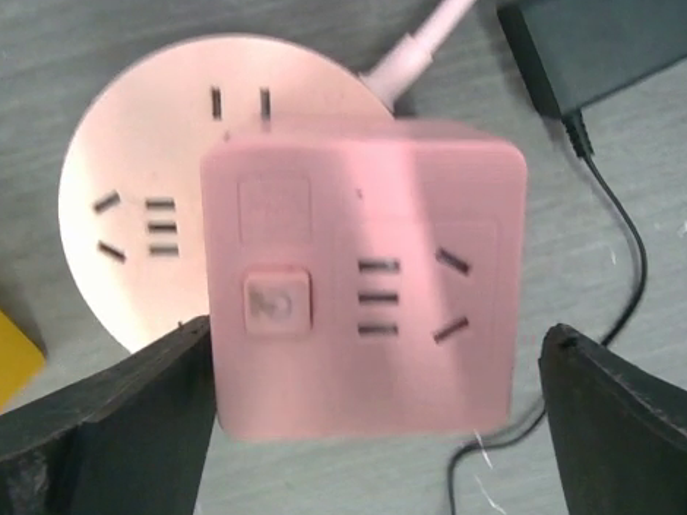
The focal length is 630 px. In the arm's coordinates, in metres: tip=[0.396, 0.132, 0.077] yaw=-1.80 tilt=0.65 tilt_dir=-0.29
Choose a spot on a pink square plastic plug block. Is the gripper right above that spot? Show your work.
Pink square plastic plug block: at (366, 275)
Where the gripper would land: (380, 337)
Offset right in the image ≈ -0.003 m
Offset up in the image ≈ 0.023 m
Image right, in the arm's axes = (cos(yaw), sin(yaw)) = (cos(-1.80), sin(-1.80)) = (-0.227, -0.974)
Image up, in the arm's axes = (-sin(yaw), cos(yaw)) = (0.974, -0.227)
Move = offset right · image right + offset up · image up = -0.003 · (-0.227, -0.974) + 0.023 · (0.974, -0.227) = (0.023, -0.002) m
New position = tip + move = (0.396, 0.132) + (0.023, -0.002) = (0.419, 0.130) m
Length of the move = √(0.023² + (-0.002)²) = 0.023 m
Lined up (within 0.02 m)? 0.023 ≥ 0.02, so no
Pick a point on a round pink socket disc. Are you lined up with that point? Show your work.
Round pink socket disc: at (132, 195)
Where the gripper would land: (380, 337)
Offset right in the image ≈ -0.065 m
Offset up in the image ≈ 0.030 m
Image right, in the arm's axes = (cos(yaw), sin(yaw)) = (cos(-1.80), sin(-1.80)) = (-0.227, -0.974)
Image up, in the arm's axes = (-sin(yaw), cos(yaw)) = (0.974, -0.227)
Move = offset right · image right + offset up · image up = -0.065 · (-0.227, -0.974) + 0.030 · (0.974, -0.227) = (0.044, 0.057) m
New position = tip + move = (0.396, 0.132) + (0.044, 0.057) = (0.440, 0.189) m
Length of the move = √(0.044² + 0.057²) = 0.072 m
Lined up (within 0.02 m)? 0.072 ≥ 0.02, so no
